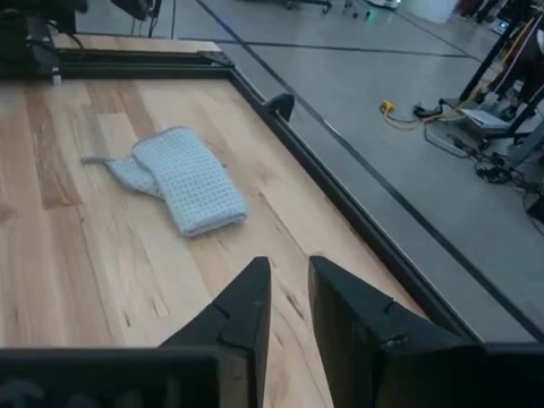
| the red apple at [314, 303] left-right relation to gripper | Red apple not visible |
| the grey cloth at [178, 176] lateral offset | Left: 0.10m |
